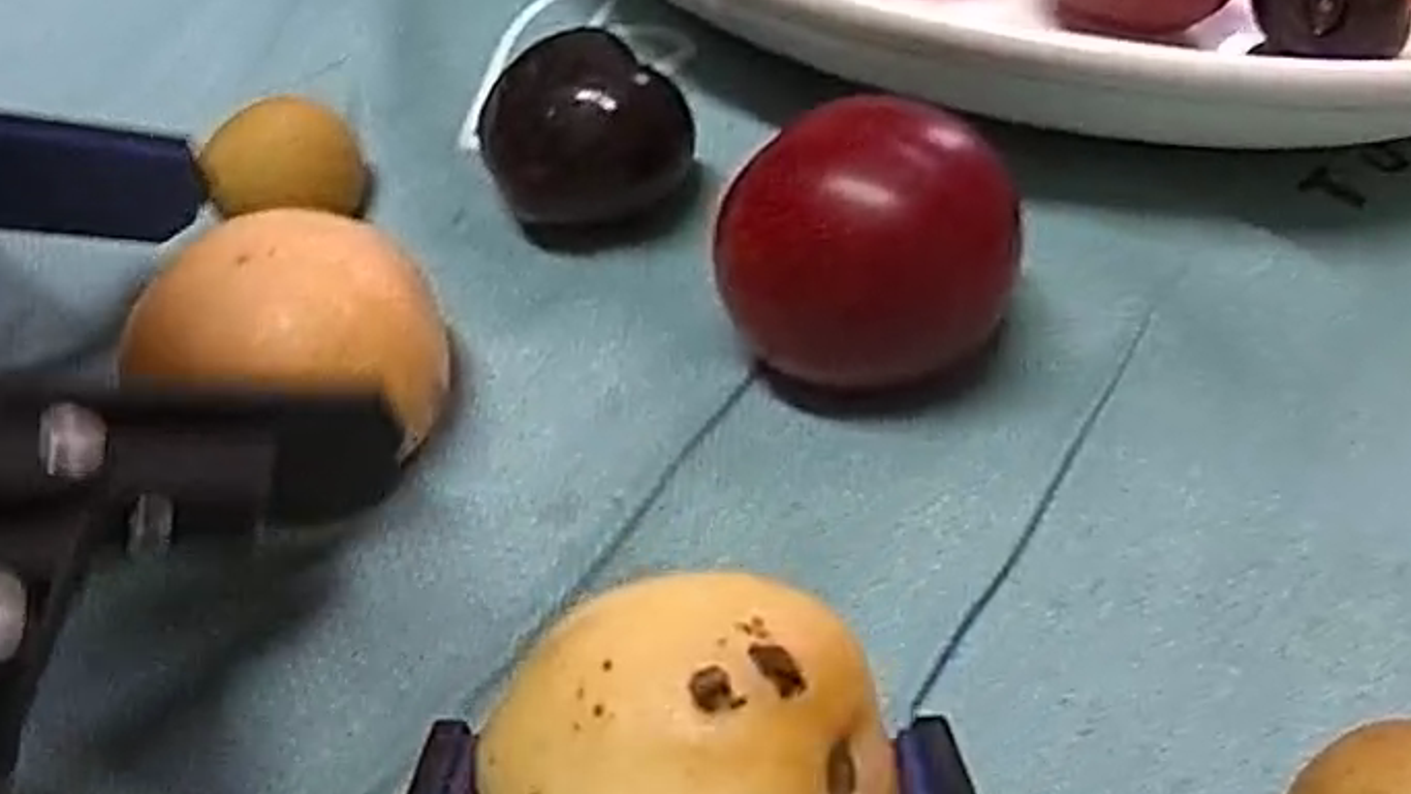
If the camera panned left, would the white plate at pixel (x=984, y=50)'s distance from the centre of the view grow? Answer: Yes.
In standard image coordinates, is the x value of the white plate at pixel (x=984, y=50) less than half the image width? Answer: No.
